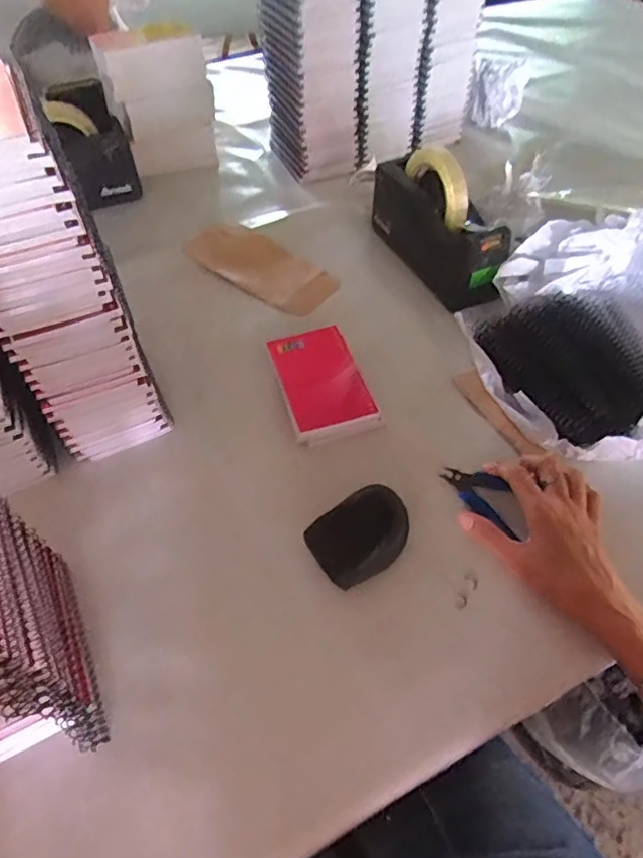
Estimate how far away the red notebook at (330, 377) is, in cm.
57.9
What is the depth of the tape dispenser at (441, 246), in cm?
67.3
